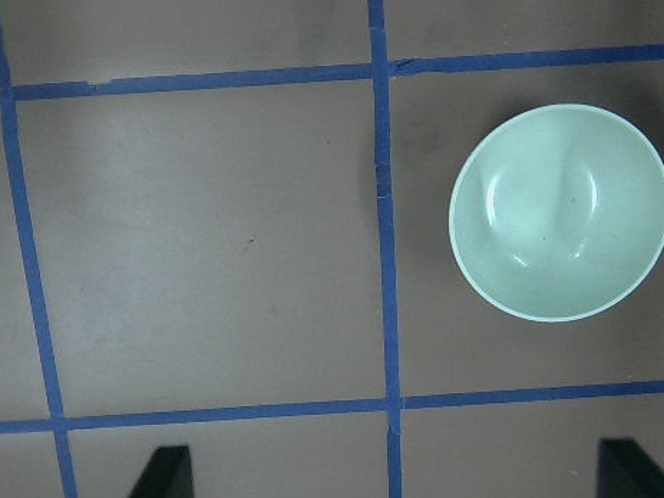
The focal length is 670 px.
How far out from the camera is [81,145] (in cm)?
44.2

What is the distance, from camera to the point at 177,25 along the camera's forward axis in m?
0.422

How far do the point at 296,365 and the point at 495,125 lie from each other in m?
0.218

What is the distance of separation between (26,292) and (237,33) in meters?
0.231

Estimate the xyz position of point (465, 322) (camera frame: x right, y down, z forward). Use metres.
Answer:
(0.095, 0.052, 0.476)

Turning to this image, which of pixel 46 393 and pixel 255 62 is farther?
pixel 46 393

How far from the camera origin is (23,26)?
1.382 feet

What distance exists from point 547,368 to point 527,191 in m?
0.133

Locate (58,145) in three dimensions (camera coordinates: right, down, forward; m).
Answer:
(-0.181, -0.069, 0.442)

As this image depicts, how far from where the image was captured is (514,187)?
446 millimetres

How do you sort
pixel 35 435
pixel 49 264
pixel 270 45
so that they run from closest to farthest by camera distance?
pixel 270 45
pixel 49 264
pixel 35 435

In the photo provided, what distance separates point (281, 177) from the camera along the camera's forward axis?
0.448 metres

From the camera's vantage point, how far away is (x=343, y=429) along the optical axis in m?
0.498

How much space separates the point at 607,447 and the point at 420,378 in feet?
1.145

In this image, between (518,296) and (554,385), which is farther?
(554,385)

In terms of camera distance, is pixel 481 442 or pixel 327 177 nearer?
pixel 327 177

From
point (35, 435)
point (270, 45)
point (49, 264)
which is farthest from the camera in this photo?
point (35, 435)

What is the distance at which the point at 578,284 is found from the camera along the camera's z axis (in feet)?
1.422

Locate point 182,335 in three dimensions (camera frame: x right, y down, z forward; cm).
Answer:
(-10.6, 6.1, 47.8)

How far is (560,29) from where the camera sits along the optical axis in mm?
422

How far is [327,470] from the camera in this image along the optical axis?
507mm

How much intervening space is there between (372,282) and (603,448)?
32.6cm

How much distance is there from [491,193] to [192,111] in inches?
8.09
